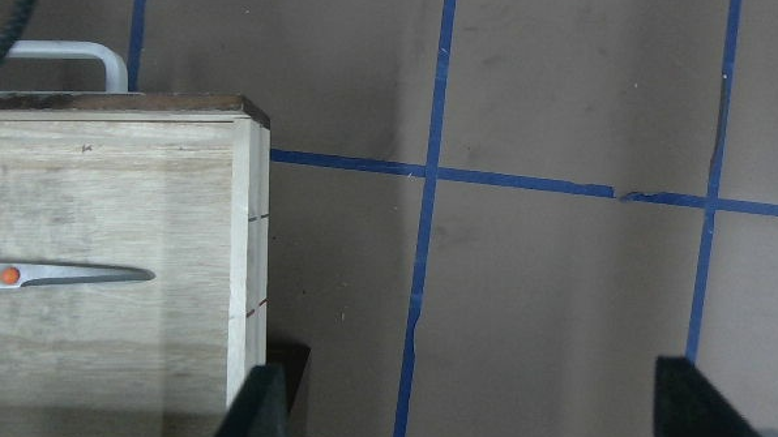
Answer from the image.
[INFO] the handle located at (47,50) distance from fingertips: 307 mm
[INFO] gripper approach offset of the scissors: 194 mm
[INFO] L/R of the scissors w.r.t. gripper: left
